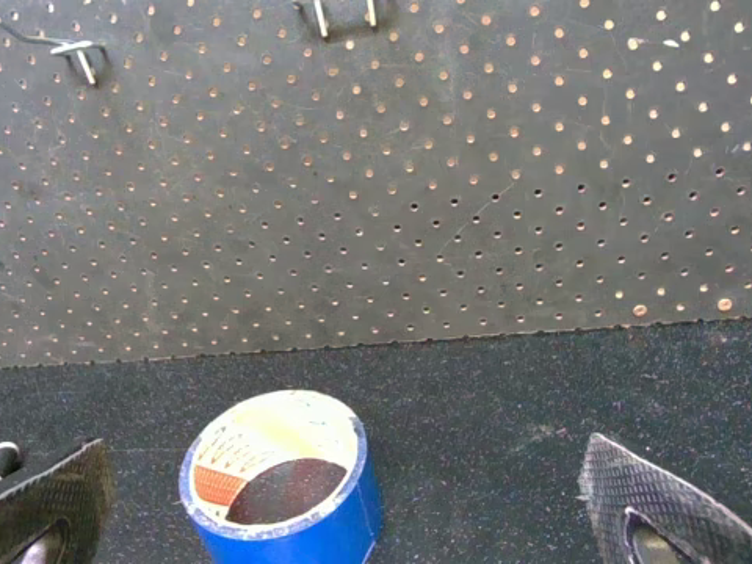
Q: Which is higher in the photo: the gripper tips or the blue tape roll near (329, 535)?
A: the gripper tips
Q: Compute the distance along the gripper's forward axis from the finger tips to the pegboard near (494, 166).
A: 23.9 centimeters
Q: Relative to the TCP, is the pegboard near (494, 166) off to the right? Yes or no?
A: yes
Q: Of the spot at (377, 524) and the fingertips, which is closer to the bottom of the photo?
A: the spot at (377, 524)
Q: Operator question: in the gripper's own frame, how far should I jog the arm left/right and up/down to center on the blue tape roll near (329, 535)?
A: 0.8 centimeters to the left; 11.9 centimeters down
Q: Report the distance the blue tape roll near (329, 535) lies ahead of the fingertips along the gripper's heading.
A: 6.6 centimeters
